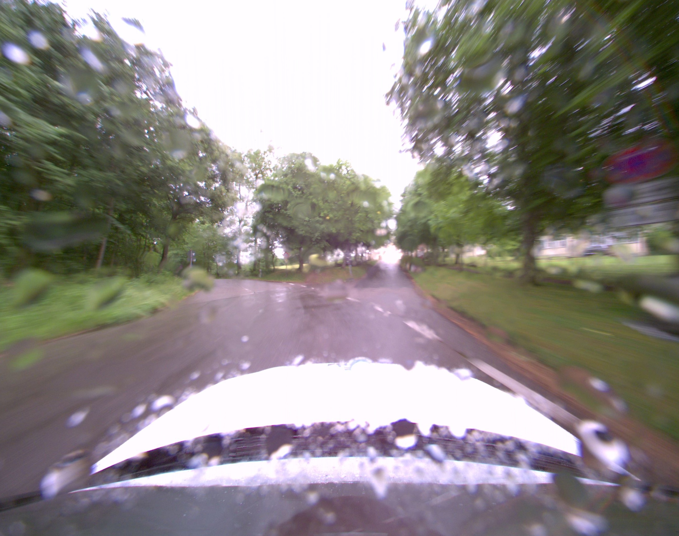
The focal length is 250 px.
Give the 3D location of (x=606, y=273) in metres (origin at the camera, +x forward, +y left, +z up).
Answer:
(13.86, -14.29, -0.36)

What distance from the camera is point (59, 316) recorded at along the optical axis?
250 inches

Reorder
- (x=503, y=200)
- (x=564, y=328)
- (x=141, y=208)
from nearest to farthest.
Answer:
1. (x=564, y=328)
2. (x=503, y=200)
3. (x=141, y=208)

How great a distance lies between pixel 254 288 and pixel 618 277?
2072 cm

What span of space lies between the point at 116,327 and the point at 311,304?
253 inches

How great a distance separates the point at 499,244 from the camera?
79.0ft

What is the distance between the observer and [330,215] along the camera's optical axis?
2500cm

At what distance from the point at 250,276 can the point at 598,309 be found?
33.9m

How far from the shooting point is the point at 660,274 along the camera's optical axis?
11482 millimetres

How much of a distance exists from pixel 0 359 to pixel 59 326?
1.39m

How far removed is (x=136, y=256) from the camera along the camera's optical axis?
1058 inches

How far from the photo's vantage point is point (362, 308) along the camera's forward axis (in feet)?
30.9

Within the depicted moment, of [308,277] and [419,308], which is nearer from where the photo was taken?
[419,308]

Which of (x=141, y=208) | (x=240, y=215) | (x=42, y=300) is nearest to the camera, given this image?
(x=42, y=300)

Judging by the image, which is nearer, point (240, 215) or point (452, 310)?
point (452, 310)

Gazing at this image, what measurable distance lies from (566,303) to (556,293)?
5.48 ft

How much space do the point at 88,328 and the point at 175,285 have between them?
9.06 meters

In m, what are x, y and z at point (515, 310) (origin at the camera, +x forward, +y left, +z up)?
(6.31, -4.26, -1.07)

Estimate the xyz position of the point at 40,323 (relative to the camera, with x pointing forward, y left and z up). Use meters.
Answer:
(6.27, 7.50, -1.38)

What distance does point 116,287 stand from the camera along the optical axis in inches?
415

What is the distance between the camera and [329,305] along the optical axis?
33.6 feet

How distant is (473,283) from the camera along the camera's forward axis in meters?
12.0

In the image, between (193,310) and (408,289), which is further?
(408,289)
